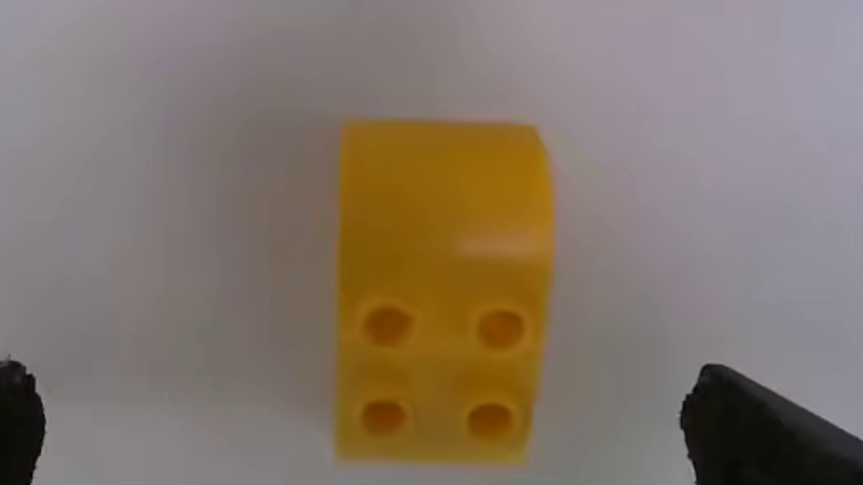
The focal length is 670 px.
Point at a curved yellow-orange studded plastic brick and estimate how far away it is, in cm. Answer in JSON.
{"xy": [446, 203], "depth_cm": 9.6}
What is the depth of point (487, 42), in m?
0.11
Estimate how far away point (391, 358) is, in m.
0.10
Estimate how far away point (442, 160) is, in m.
0.10
